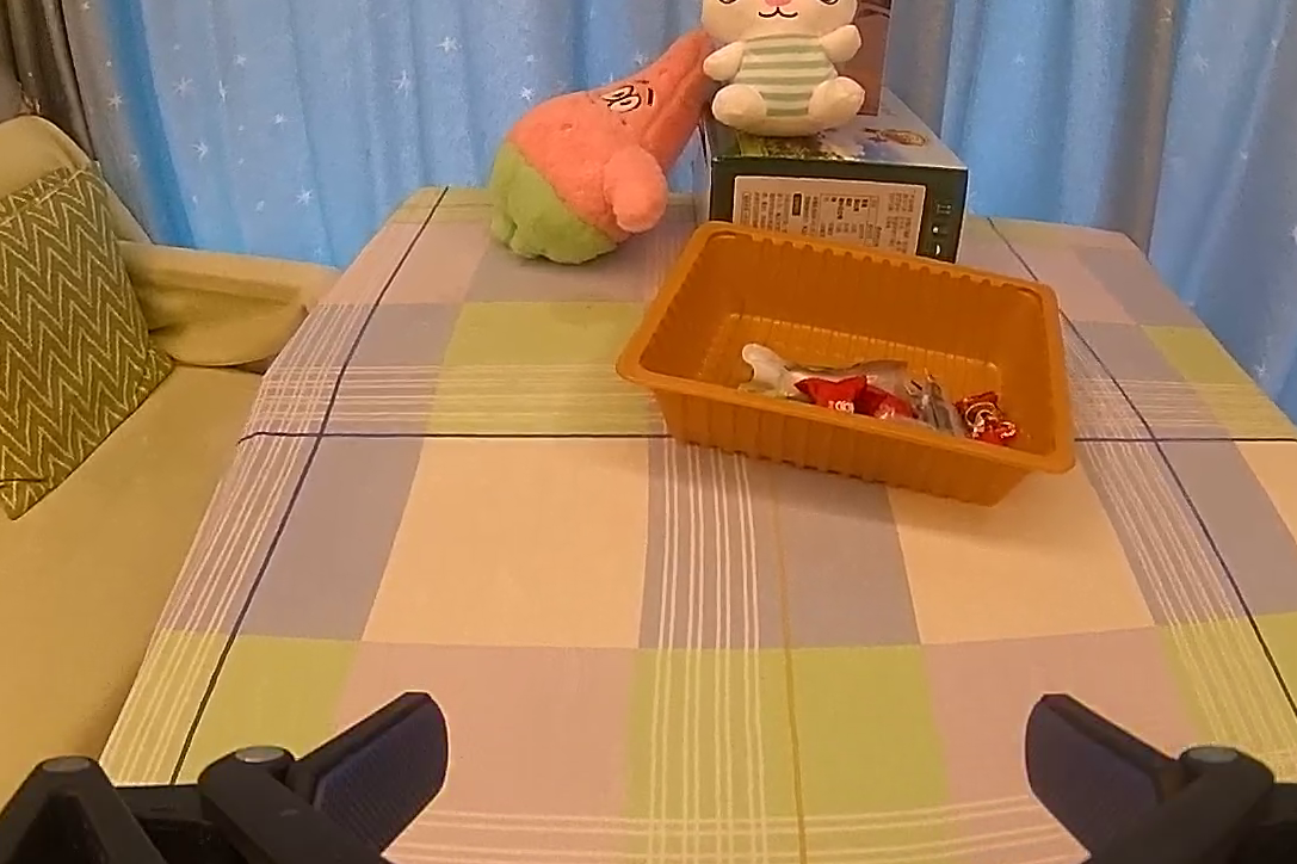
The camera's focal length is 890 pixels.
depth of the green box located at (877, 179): 26 inches
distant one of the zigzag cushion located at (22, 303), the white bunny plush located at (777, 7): the zigzag cushion
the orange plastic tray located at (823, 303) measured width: 11 inches
